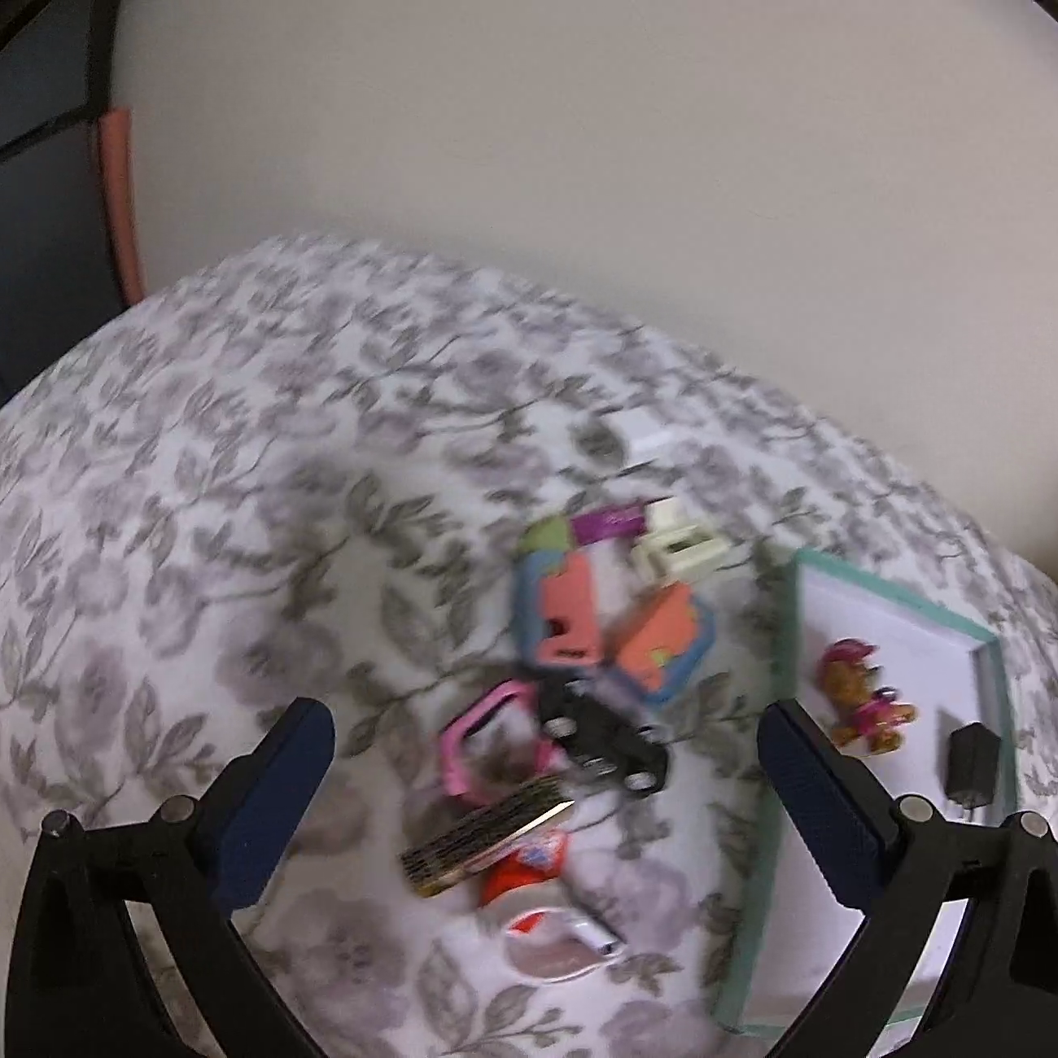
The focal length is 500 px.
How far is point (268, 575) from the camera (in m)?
0.26
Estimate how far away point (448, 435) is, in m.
0.35
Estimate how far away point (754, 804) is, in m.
0.23
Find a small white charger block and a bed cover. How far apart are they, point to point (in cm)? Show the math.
Small white charger block: at (678, 548), depth ≈ 28.9 cm
Bed cover: at (281, 483), depth ≈ 30.1 cm
Difference in the image plane ≈ 26.0 cm
Depth difference = 30.1 − 28.9 = 1.2 cm
Straight-line distance = √(difference in the image plane² + depth difference²) = √(26.0² + 1.2²) = 26.0 cm
